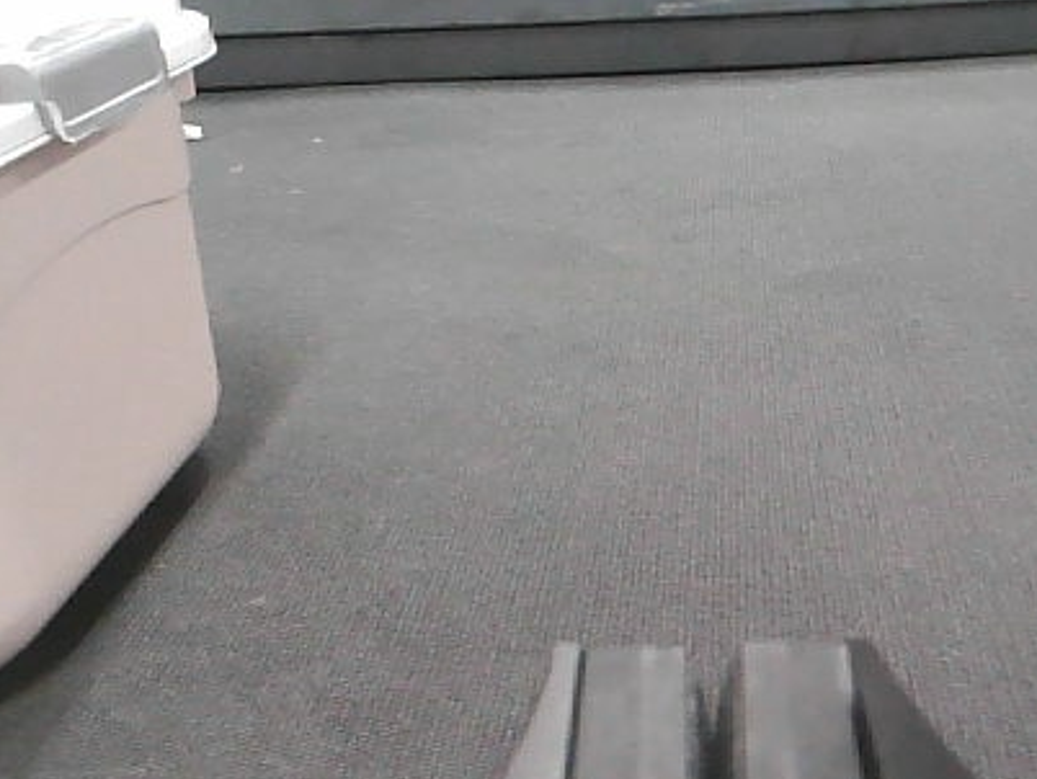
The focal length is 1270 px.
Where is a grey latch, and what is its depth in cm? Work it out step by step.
Pixel: (83, 76)
Edge pixels: (59, 31), (92, 132)
Size in pixels = √((92 − 59)² + (132 − 31)²) = 106 px
Physical size ≈ 2.9 cm
Depth = focal length × physical size ÷ size in pixels = 1270 × 2.9 ÷ 106 = 34.7 cm
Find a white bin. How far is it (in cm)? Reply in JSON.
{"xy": [42, 336], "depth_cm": 33.5}
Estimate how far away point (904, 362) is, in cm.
49.7
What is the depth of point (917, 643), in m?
0.34
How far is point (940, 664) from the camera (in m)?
0.33
